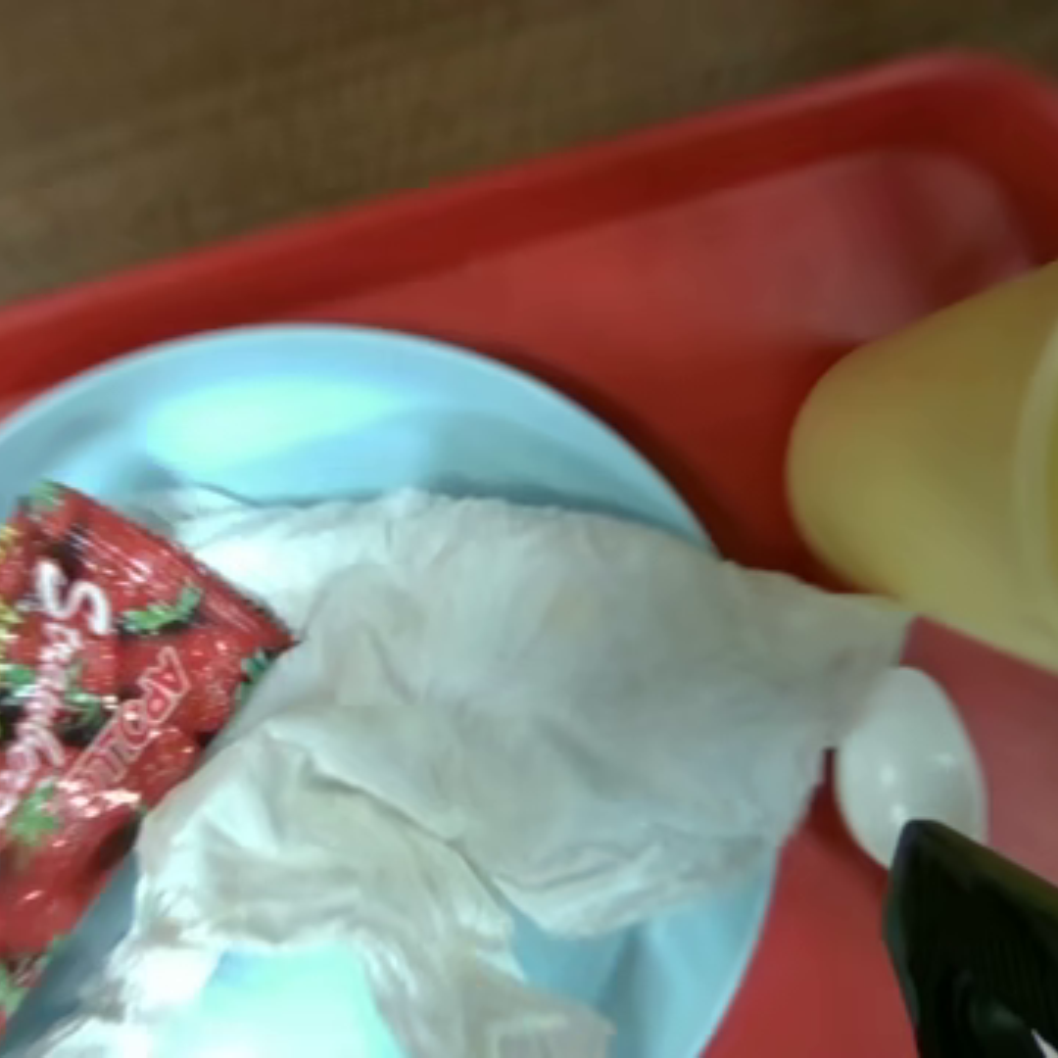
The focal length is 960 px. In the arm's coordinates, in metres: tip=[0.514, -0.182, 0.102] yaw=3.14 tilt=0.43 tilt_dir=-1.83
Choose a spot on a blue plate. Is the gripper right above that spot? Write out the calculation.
Blue plate: pixel (254, 412)
Where the gripper would land: (374, 686)
Error right in the picture ~ -0.024 m
Error up in the picture ~ 0.053 m
Picture right, in the arm's axes = (cos(yaw), sin(yaw)) = (cos(3.14), sin(3.14)) = (-1.000, 0.002)
Picture up, in the arm's axes = (-sin(yaw), cos(yaw)) = (-0.002, -1.000)
Move = error right * picture right + error up * picture up = -0.024 * (-1.000, 0.002) + 0.053 * (-0.002, -1.000) = (0.024, -0.053) m
Goal = tip + move = (0.514, -0.182) + (0.024, -0.053) = (0.538, -0.235) m
Distance to move = sqrt(0.024**2 + (-0.053)**2) = 0.058 m
Lined up (within 0.02 m)? 0.058 >= 0.02, so no
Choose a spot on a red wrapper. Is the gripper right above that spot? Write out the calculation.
Red wrapper: pixel (33, 721)
Where the gripper would land: (374, 686)
Error right in the picture ~ -0.063 m
Error up in the picture ~ -0.005 m
Picture right, in the arm's axes = (cos(yaw), sin(yaw)) = (cos(3.14), sin(3.14)) = (-1.000, 0.002)
Picture up, in the arm's axes = (-sin(yaw), cos(yaw)) = (-0.002, -1.000)
Move = error right * picture right + error up * picture up = -0.063 * (-1.000, 0.002) + (-0.005) * (-0.002, -1.000) = (0.063, 0.005) m
Goal = tip + move = (0.514, -0.182) + (0.063, 0.005) = (0.577, -0.177) m
Distance to move = sqrt(0.063**2 + 0.005**2) = 0.063 m
Lined up (within 0.02 m)? 0.063 >= 0.02, so no
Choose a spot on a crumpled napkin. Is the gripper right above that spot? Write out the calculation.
Crumpled napkin: pixel (518, 736)
Where the gripper would land: (374, 686)
Error right in the picture ~ 0.027 m
Error up in the picture ~ -0.009 m
Picture right, in the arm's axes = (cos(yaw), sin(yaw)) = (cos(3.14), sin(3.14)) = (-1.000, 0.002)
Picture up, in the arm's axes = (-sin(yaw), cos(yaw)) = (-0.002, -1.000)
Move = error right * picture right + error up * picture up = 0.027 * (-1.000, 0.002) + (-0.009) * (-0.002, -1.000) = (-0.027, 0.009) m
Goal = tip + move = (0.514, -0.182) + (-0.027, 0.009) = (0.487, -0.173) m
Distance to move = sqrt((-0.027)**2 + 0.009**2) = 0.028 m
Lined up (within 0.02 m)? 0.028 >= 0.02, so no
